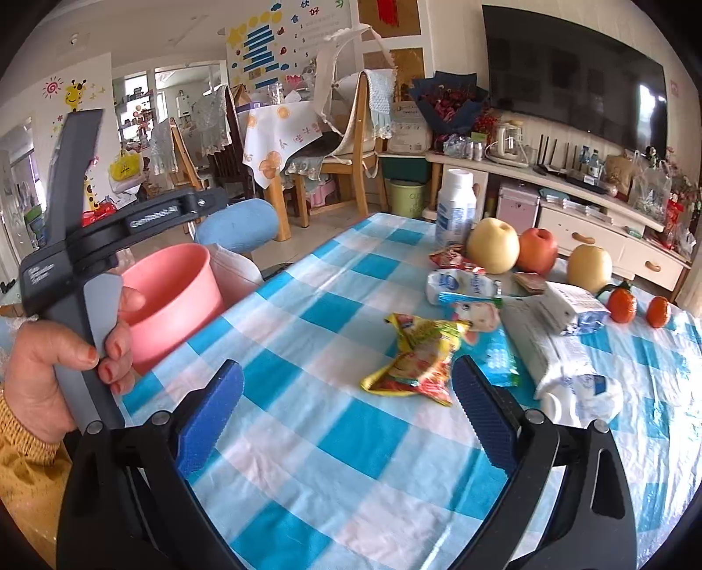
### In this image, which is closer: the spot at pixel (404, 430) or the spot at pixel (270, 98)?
the spot at pixel (404, 430)

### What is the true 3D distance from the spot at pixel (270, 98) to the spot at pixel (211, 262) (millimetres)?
1167 millimeters

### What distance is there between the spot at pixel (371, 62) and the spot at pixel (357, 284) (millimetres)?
1725 millimeters

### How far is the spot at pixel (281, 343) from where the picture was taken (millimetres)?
278 millimeters

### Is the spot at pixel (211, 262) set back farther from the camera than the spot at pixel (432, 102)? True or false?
false

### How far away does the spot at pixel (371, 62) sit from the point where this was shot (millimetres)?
1287 millimeters

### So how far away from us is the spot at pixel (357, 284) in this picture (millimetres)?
356 millimeters

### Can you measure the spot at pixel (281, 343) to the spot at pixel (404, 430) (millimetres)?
155 millimeters

